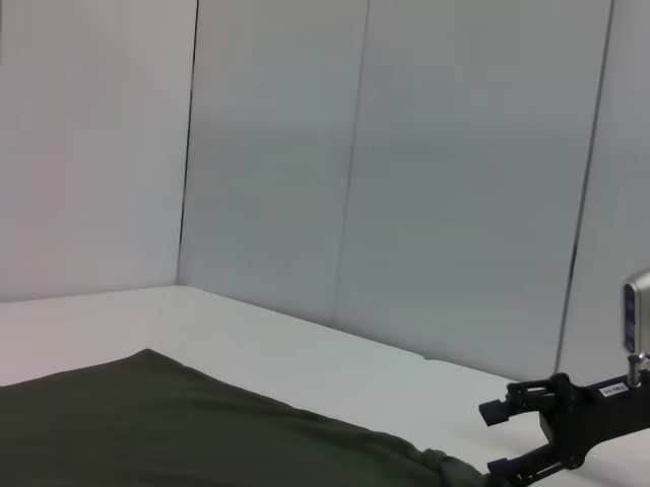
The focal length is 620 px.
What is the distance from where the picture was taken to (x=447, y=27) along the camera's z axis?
3.102ft

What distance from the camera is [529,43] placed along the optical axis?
2.881 feet

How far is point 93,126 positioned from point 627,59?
2.746 ft

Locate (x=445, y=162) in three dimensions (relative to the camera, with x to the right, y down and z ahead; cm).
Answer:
(19.6, -13.1, 95.9)

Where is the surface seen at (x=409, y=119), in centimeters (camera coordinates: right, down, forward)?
(14.6, -20.5, 99.0)

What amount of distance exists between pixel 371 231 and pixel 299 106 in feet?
0.876

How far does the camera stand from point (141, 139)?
3.828 ft

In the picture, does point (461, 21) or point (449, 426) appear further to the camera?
point (461, 21)

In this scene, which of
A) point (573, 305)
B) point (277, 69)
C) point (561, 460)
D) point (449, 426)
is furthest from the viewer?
point (277, 69)

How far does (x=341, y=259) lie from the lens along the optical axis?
1082 mm

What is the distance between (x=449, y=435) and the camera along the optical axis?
0.685m

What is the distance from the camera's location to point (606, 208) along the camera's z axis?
834mm

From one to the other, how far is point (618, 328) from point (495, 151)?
0.974ft

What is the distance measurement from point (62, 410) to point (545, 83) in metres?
0.737

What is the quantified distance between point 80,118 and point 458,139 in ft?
2.071

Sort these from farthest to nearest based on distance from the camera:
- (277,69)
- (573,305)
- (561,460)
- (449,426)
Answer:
(277,69) → (573,305) → (449,426) → (561,460)

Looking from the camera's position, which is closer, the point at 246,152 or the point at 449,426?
the point at 449,426

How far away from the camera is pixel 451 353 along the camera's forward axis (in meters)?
0.975

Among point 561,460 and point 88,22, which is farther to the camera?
point 88,22

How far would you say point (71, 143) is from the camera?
1.059 m

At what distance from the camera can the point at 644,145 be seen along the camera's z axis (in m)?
0.804

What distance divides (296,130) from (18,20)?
0.468 m

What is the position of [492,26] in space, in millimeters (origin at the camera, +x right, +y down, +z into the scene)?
(252, -322, 907)
